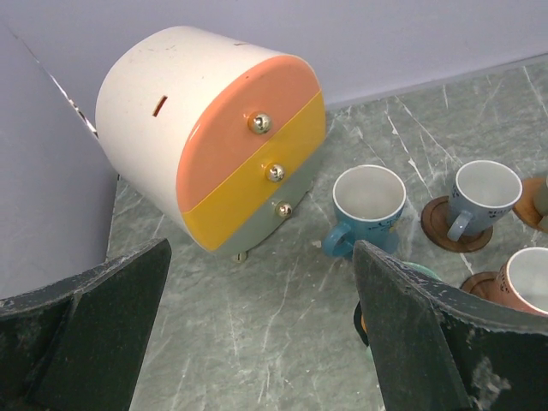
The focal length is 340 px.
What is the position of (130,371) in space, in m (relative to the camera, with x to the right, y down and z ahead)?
(-0.050, 0.057, 0.116)

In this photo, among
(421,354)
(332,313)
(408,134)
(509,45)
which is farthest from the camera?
(509,45)

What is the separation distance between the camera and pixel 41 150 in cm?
47.8

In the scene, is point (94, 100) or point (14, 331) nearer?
point (14, 331)

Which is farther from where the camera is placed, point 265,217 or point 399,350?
point 265,217

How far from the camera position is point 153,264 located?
0.14 metres

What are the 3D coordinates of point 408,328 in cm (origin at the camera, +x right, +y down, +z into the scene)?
(3.8, 3.4, 9.5)

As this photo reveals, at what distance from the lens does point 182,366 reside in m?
0.41

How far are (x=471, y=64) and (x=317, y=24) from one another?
1.060ft

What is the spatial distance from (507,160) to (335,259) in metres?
0.31

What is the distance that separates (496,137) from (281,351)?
470 mm

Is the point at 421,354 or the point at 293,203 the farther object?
the point at 293,203

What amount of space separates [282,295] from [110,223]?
36.1 cm

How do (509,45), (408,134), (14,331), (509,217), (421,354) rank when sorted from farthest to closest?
(509,45)
(408,134)
(509,217)
(421,354)
(14,331)

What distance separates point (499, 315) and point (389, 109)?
1.953 ft

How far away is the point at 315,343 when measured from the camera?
405 millimetres

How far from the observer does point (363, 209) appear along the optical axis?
1.466 ft

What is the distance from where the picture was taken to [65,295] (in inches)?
3.34

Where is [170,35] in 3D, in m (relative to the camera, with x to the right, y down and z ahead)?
(-0.115, -0.193, 0.373)

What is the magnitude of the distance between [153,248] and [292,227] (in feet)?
1.22

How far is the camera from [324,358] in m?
0.39

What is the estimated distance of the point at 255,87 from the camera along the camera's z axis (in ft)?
1.03

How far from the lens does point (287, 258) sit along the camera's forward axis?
18.69 inches
